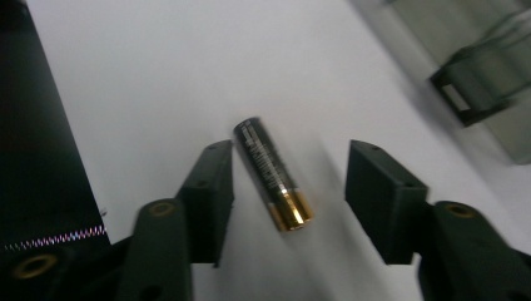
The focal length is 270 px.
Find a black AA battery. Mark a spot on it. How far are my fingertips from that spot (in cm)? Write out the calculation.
Where the fingertips would meet: pixel (286, 166), depth ≈ 11.2 cm
Black AA battery: pixel (272, 172), depth ≈ 11.1 cm
Forward = object depth − fingertip depth = 11.1 − 11.2 = -0.1 cm
Right of the fingertips ≈ -0.6 cm
Down from the fingertips ≈ 0.3 cm
Total distance = √(forward² + right² + down²) = √((-0.1)² + (-0.6)² + 0.3²) = 0.7 cm
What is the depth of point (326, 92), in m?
0.130
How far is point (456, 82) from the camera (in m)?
0.104
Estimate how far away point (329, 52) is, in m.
0.135
